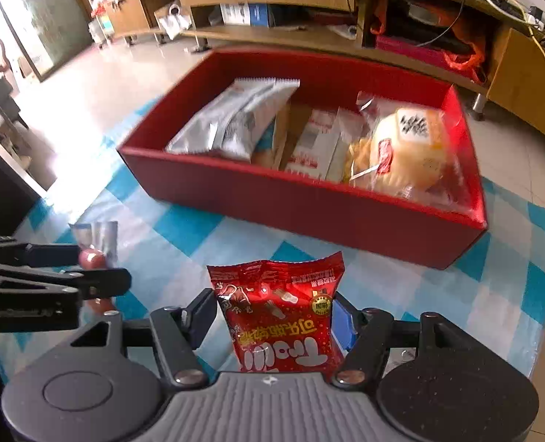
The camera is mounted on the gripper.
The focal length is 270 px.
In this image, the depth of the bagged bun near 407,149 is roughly 6.0 in.
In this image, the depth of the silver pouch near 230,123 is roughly 7.6 in.
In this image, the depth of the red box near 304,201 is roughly 7.0 in.
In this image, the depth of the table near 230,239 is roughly 8.8 in.
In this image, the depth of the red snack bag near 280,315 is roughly 4.8 in.
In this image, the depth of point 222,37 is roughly 33.4 in.
